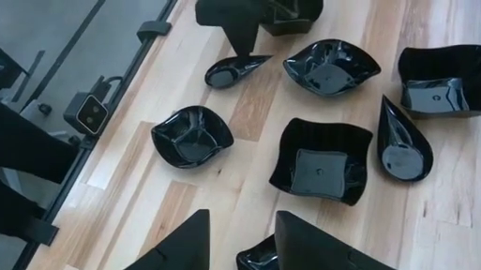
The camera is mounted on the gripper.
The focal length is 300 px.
Q1. Starting from the centre of the picture, which direction leads toward the glossy black teardrop plate at <406, 157>, right or left?
A1. right

Q2. Moving sideways, through which edge could the thin glossy black plate at <321, 172> leave the frame after the shorter trip: left or right?
A2. right

Q3. If the glossy black teardrop plate at <406, 157> gets towed away from the middle of the image, which side goes first, left or right?
A3. right

